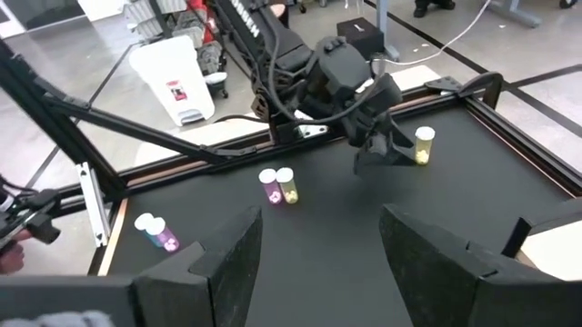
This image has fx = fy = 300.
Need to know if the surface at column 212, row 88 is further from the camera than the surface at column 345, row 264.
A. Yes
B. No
A.
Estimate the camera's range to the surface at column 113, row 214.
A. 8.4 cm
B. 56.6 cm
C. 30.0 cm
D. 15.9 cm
B.
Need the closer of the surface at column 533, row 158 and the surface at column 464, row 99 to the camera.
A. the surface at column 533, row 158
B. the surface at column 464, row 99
A.
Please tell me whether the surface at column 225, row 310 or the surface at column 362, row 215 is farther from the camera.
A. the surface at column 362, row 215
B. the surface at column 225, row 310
A.
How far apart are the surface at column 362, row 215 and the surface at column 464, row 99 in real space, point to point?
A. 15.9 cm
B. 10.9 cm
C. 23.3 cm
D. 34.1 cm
D.
